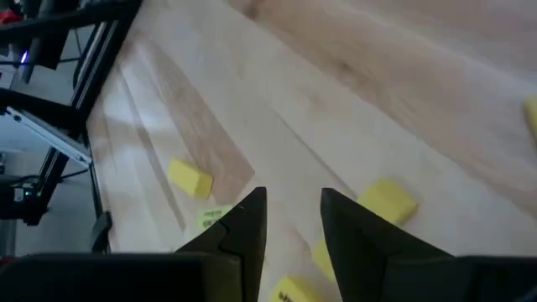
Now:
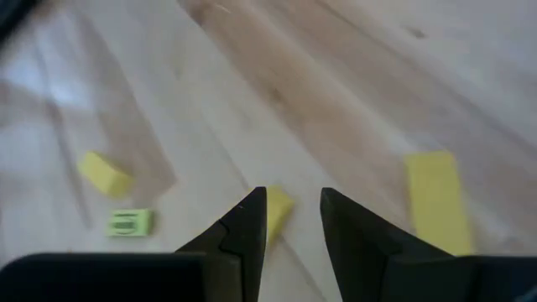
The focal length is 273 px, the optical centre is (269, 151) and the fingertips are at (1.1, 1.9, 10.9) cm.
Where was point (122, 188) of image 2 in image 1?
[206, 189]
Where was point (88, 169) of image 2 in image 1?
[174, 176]
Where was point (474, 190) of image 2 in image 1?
out of view
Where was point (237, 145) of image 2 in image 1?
[311, 130]
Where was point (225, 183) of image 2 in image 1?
[305, 170]
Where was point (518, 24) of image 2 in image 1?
out of view
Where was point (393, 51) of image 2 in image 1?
out of view
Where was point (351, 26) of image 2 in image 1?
out of view
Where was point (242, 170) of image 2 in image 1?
[322, 156]
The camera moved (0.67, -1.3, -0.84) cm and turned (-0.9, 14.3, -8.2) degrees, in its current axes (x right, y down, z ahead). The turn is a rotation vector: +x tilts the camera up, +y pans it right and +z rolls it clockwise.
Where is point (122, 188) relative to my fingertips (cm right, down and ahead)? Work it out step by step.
Match in image 1: (206, 189)
Lens distortion: small
Corrected for the turn = (206, 189) rotated by (0.9, -14.3, 8.2) degrees = (123, 173)
Shift in y = 173 − 188 = -15 px
Pixels from centre = 173 − 151 = 22 px
Depth = (focal length × move down − pixels from centre × move ahead) ÷ shift = (273 × (-1.3) − 22 × (-0.84)) ÷ (-15) = (-354.9 − (-18.48)) ÷ (-15) = -336.42 ÷ (-15) = 22.4 cm
Right of the camera = (x − centre x) × depth ÷ focal length = (122 − 269) × 22.4 ÷ 273 = -12.1 cm
Down from the camera = (y − centre y) × depth ÷ focal length = (188 − 151) × 22.4 ÷ 273 = 3.0 cm
Offset = (right, down, depth) − fingertips = (-12.1, 3.0, 22.4) − (1.1, 1.9, 10.9) = (-13.2, 1.1, 11.5) cm
Is that point where the fingertips would close? no
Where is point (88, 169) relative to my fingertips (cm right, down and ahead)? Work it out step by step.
Match in image 1: (174, 176)
Lens distortion: small
Corrected for the turn = (174, 176) rotated by (0.9, -14.3, 8.2) degrees = (86, 154)
Shift in y = 154 − 169 = -15 px
Pixels from centre = 154 − 151 = 3 px
Depth = (focal length × move down − pixels from centre × move ahead) ÷ shift = (273 × (-1.3) − 3 × (-0.84)) ÷ (-15) = (-354.9 − (-2.52)) ÷ (-15) = -352.38 ÷ (-15) = 23.5 cm
Right of the camera = (x − centre x) × depth ÷ focal length = (88 − 269) × 23.5 ÷ 273 = -15.6 cm
Down from the camera = (y − centre y) × depth ÷ focal length = (169 − 151) × 23.5 ÷ 273 = 1.5 cm
Offset = (right, down, depth) − fingertips = (-15.6, 1.5, 23.5) − (1.1, 1.9, 10.9) = (-16.7, -0.4, 12.6) cm
Is that point where the fingertips would close? no
